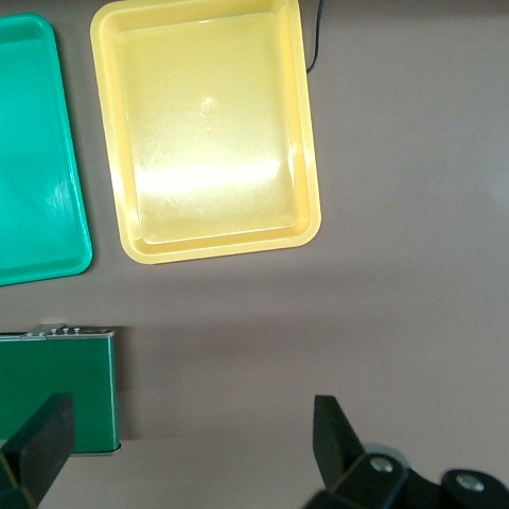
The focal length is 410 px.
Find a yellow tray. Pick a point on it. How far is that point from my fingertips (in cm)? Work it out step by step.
Where the fingertips would meet: pixel (197, 405), depth ~ 16.4 cm
Yellow tray: pixel (205, 126), depth ~ 54.8 cm
Forward = object depth - fingertip depth = 54.8 - 16.4 = 38.4 cm
Right of the fingertips ~ -1.5 cm
Down from the fingertips ~ -23.3 cm
Straight-line distance = sqrt(forward**2 + right**2 + down**2) = sqrt(38.4**2 + (-1.5)**2 + (-23.3)**2) = 44.9 cm
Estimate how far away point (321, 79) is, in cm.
54.3
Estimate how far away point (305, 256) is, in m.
0.56
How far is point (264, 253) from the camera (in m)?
0.56
